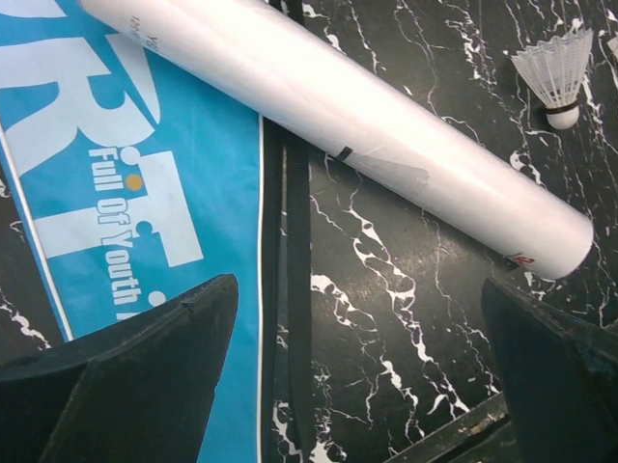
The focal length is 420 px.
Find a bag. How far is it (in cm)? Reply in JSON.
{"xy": [134, 158], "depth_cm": 29.9}
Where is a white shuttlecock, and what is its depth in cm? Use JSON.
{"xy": [551, 63], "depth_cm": 35.4}
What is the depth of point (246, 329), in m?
0.322
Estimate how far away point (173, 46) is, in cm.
25.6
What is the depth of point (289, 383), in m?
0.347
